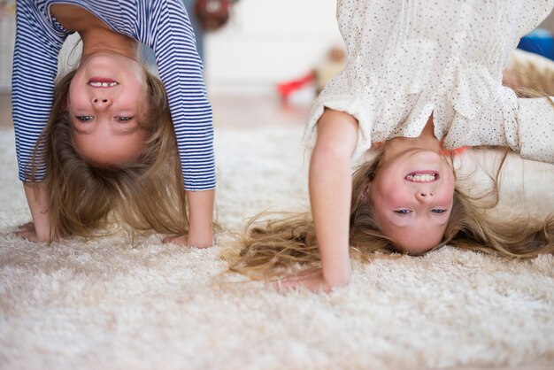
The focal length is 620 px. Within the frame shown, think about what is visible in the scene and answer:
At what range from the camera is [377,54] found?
3.67ft

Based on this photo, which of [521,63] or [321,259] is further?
[521,63]

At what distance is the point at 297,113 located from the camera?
3.81 m

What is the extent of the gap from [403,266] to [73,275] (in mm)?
548

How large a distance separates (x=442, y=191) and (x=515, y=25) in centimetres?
37

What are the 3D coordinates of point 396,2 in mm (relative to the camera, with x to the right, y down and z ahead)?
(219, -337, 1145)

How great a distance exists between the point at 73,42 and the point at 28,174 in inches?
15.3

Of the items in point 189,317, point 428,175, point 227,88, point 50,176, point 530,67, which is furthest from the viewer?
point 227,88

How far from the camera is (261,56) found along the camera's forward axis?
16.4 feet

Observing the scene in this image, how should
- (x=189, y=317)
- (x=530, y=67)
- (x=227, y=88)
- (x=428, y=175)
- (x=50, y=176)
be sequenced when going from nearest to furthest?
(x=189, y=317)
(x=428, y=175)
(x=50, y=176)
(x=530, y=67)
(x=227, y=88)

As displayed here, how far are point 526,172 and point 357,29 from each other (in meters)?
0.87

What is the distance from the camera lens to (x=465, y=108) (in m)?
1.13

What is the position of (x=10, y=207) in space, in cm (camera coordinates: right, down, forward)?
(-65, 6, 152)

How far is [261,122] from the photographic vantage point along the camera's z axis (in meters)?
3.27

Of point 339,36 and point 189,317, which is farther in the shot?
point 339,36

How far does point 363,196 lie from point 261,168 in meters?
0.82

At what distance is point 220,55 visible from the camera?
491 cm

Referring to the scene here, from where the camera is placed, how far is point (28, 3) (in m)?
1.28

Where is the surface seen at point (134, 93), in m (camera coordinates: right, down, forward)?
(-0.28, -0.18, 1.23)

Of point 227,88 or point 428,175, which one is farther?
point 227,88

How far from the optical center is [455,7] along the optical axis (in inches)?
44.6

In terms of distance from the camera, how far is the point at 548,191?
5.24 ft
